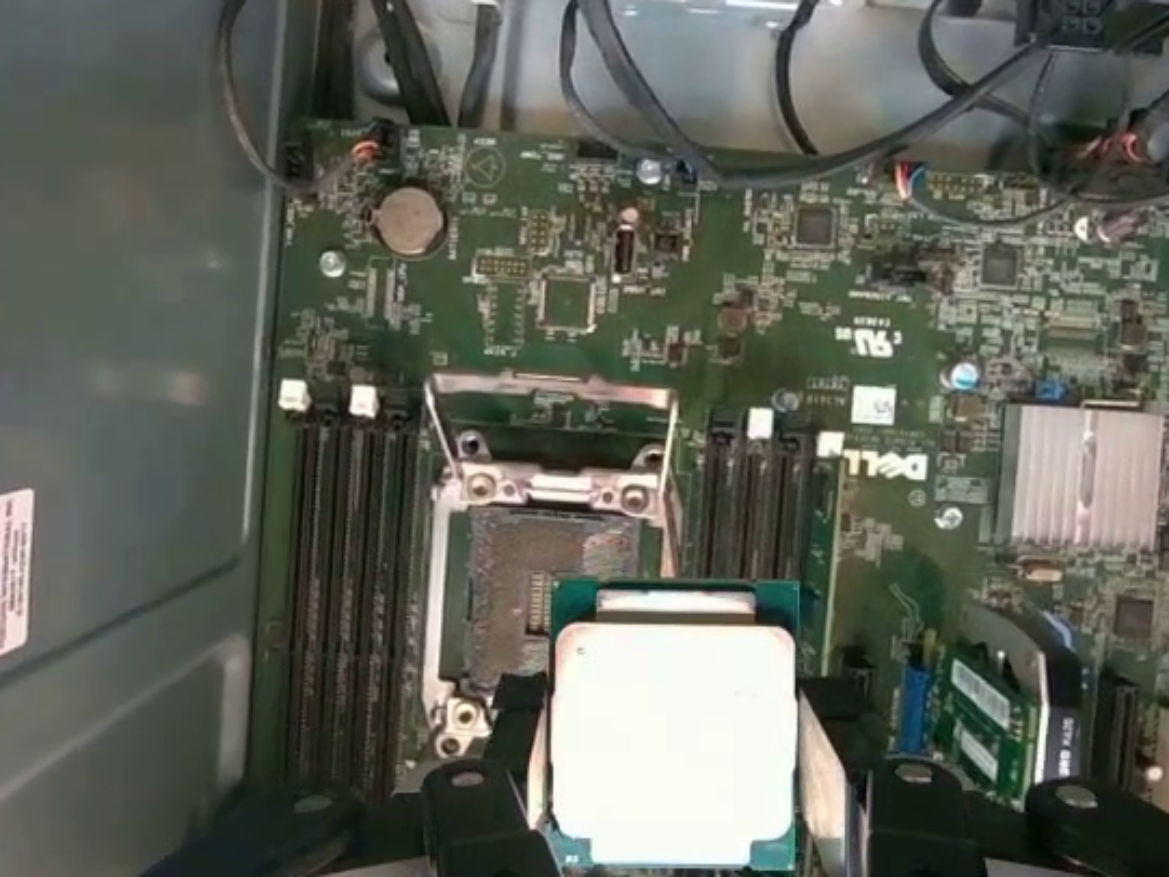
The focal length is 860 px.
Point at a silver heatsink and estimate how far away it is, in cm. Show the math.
Pixel: (1085, 467)
Opposite edges: (1003, 474), (1160, 482)
Size in the image = sqrt((1160 - 1003)^2 + (482 - 474)^2) = 157 px
True size ≈ 4.7 cm
Distance from the camera = focal length * true size / size in the image = 860 * 4.7 / 157 = 25.7 cm
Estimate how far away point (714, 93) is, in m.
0.276
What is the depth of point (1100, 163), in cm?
25.4
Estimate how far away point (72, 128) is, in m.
0.166
